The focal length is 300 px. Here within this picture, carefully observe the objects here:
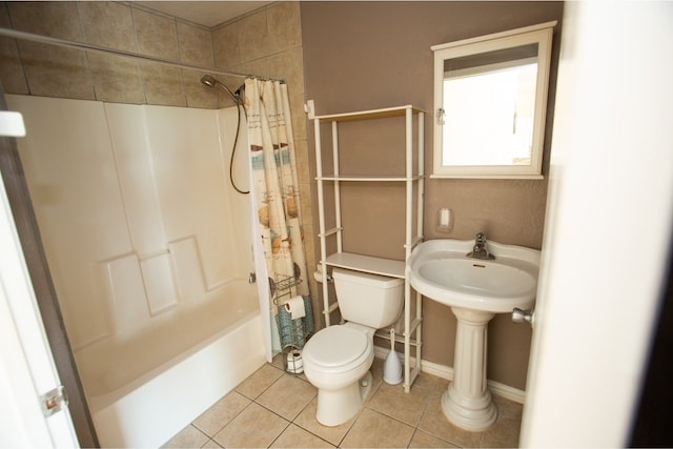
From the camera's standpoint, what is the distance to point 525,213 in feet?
4.97

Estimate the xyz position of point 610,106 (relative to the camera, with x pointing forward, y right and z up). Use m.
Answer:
(0.27, 0.25, 0.11)

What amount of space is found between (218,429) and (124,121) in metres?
1.99

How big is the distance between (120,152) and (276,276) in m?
1.32

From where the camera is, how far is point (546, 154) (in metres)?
1.42

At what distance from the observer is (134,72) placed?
6.55 feet

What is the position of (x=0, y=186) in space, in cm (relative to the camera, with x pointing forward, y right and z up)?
(52, -59, 7)

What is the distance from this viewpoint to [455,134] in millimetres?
1624

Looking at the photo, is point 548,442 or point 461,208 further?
point 461,208

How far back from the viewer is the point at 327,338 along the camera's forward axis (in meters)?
1.77

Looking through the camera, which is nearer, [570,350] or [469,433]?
[570,350]

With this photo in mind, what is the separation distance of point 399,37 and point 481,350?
68.9 inches

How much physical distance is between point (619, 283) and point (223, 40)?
277 cm

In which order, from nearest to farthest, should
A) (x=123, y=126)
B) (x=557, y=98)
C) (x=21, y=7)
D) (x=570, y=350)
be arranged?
(x=570, y=350)
(x=557, y=98)
(x=21, y=7)
(x=123, y=126)

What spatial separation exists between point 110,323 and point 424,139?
2.31m

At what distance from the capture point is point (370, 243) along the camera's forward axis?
6.64 feet

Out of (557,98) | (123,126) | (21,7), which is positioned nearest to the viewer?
(557,98)

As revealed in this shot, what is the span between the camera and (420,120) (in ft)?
5.46

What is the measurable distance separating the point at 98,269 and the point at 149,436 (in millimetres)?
1054

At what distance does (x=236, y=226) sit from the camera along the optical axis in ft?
8.93

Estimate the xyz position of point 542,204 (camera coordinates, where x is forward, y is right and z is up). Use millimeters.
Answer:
(1471, 1007, 98)

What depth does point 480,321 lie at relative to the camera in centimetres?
150

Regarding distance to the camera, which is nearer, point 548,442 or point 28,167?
point 548,442
